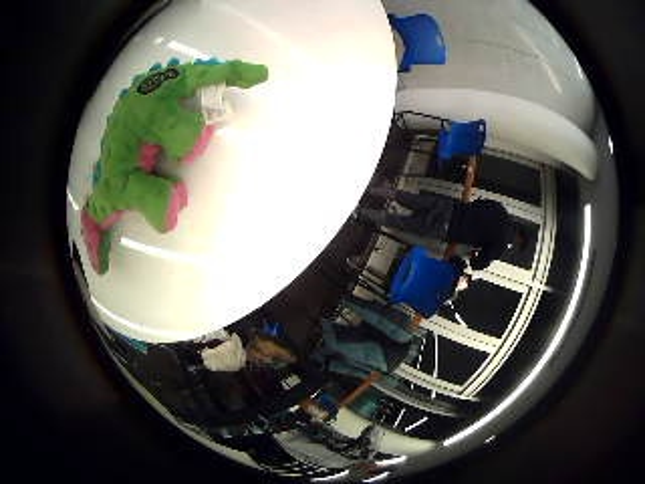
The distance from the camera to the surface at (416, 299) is 95.5 cm.
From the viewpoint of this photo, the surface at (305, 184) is 24.5 cm away.
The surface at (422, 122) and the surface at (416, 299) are 190.8 cm apart.
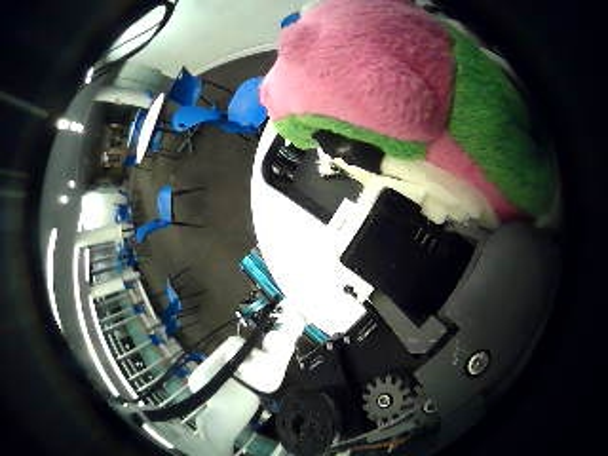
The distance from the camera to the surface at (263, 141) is 41.9 cm.
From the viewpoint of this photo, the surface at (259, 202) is 45.3 cm away.
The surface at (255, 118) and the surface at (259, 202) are 68.1 cm apart.
